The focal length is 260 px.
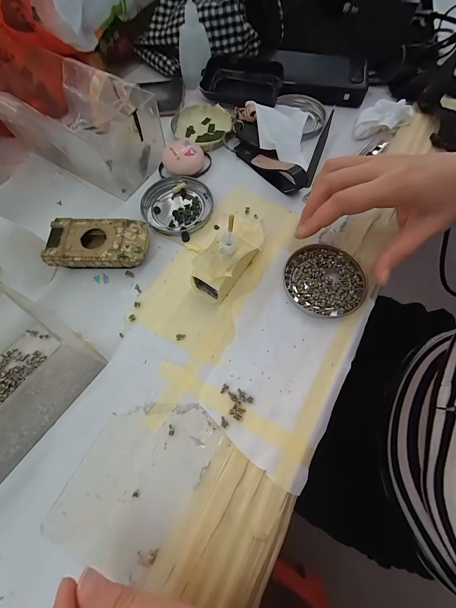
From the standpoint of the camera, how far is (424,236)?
0.209 meters

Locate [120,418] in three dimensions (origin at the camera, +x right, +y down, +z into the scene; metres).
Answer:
(-0.090, 0.096, 0.215)

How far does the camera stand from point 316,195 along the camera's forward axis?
22.6 centimetres

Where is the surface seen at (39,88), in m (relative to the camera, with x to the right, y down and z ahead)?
(-0.234, -0.267, 0.318)

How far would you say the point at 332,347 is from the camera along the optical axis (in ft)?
0.764

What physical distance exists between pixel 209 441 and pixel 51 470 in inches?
4.91

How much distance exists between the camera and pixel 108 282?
263 millimetres

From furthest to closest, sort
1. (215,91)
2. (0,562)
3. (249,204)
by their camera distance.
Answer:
1. (215,91)
2. (249,204)
3. (0,562)

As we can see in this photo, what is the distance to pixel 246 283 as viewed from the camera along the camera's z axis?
0.260 meters

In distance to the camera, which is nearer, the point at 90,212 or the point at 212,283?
the point at 212,283

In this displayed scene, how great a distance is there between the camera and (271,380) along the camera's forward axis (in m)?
0.224

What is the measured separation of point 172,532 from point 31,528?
4.08 inches

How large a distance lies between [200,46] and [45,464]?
498mm

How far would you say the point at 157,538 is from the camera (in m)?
0.185

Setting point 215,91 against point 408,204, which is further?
point 215,91

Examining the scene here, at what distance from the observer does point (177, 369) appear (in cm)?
23.0

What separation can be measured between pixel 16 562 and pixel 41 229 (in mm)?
297

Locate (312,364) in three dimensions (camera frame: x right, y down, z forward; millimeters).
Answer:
(75, 54, 229)

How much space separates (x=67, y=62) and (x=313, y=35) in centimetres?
38.8

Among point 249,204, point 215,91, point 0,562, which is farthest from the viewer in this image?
point 215,91

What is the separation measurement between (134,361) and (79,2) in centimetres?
40.4

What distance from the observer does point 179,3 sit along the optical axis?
13.83 inches

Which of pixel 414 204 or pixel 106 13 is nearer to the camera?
pixel 414 204
